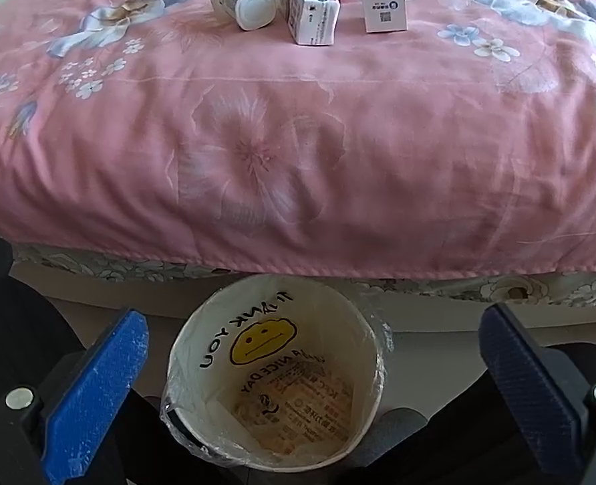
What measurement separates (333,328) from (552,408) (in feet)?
1.608

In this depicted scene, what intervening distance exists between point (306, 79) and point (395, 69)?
0.077 meters

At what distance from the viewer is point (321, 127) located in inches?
12.27

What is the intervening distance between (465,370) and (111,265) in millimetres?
628

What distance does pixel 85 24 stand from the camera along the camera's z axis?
0.521 metres

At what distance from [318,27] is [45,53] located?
1.394ft

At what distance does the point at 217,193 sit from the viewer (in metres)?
0.340

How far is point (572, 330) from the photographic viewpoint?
686mm

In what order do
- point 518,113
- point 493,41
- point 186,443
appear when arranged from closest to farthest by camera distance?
point 518,113 < point 493,41 < point 186,443

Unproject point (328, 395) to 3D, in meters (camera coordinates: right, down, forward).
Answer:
(0.051, 0.270, 0.689)

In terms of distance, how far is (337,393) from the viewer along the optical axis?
27.06 inches

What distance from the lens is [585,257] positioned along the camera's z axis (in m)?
0.330

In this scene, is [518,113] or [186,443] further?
[186,443]

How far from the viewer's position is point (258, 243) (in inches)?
14.76

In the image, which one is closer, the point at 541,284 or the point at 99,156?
the point at 99,156

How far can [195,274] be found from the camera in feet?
1.660

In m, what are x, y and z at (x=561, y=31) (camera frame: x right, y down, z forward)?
(0.306, -0.236, 0.355)

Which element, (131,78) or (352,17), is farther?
(352,17)

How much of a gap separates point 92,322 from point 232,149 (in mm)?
701

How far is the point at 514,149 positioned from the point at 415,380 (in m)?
0.533

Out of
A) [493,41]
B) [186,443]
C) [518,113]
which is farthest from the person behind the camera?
[186,443]

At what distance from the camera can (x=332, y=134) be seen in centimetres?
31.1

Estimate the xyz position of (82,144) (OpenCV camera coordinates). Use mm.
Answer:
(-208, -89, 348)
